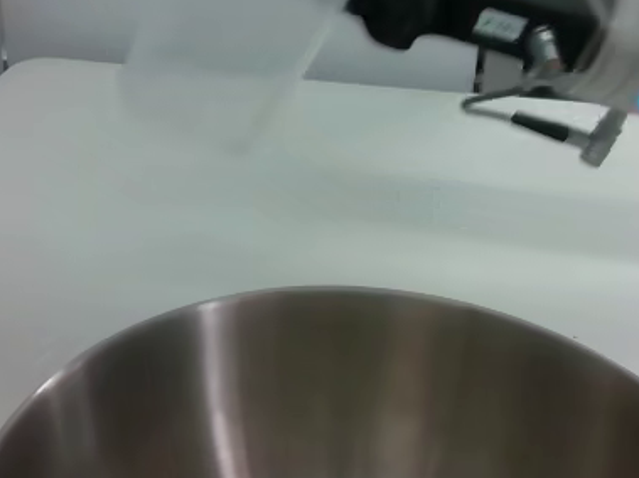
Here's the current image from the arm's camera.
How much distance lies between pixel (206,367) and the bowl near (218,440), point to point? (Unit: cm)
2.7 cm
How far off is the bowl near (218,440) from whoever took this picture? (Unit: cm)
37.7 cm
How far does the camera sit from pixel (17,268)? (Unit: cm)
54.7 cm
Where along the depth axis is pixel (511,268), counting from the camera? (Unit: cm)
56.8 cm
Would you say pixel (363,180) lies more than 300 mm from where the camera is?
Yes
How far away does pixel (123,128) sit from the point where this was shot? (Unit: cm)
70.6 cm
